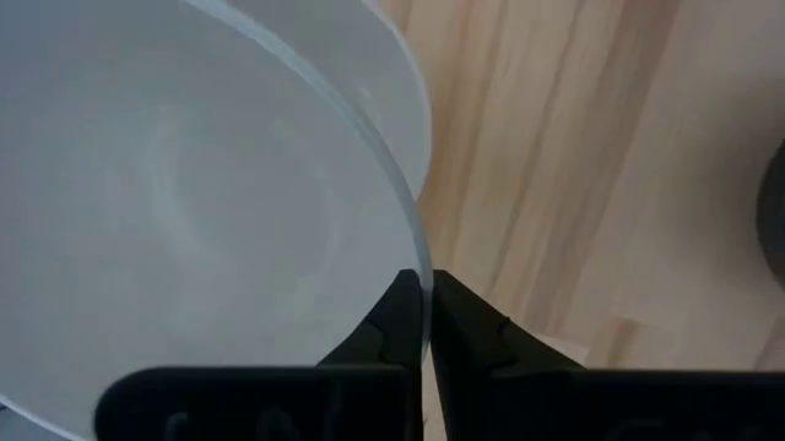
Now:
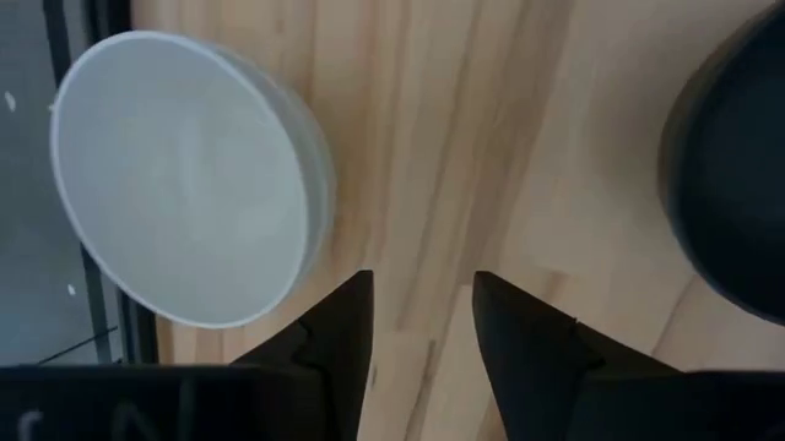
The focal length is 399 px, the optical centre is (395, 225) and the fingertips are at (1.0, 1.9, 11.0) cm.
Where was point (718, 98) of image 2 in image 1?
out of view
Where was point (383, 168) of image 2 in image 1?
[455, 207]
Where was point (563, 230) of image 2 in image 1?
[642, 278]
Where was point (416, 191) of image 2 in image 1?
[487, 233]
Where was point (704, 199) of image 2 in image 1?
out of view
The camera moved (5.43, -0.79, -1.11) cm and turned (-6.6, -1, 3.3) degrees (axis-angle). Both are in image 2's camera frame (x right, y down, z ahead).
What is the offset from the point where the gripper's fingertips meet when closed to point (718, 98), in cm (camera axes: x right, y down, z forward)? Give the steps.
Same point in image 1: out of view, so can't triangulate
Depth ~ 20.0 cm
Right of the camera ~ 16.4 cm
Down from the camera ~ -6.5 cm
From the fingertips = (right, down, depth) - fingertips = (16.4, -6.5, 20.0) - (1.0, 1.9, 11.0) = (15.4, -8.4, 9.0) cm
Would the fingertips close on that exact spot? no
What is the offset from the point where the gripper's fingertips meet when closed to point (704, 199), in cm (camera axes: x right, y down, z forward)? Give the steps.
Same point in image 1: out of view, so can't triangulate
Depth ~ 21.4 cm
Right of the camera ~ 16.9 cm
Down from the camera ~ -1.4 cm
From the fingertips = (right, down, depth) - fingertips = (16.9, -1.4, 21.4) - (1.0, 1.9, 11.0) = (15.9, -3.3, 10.4) cm
Would the fingertips close on that exact spot? no
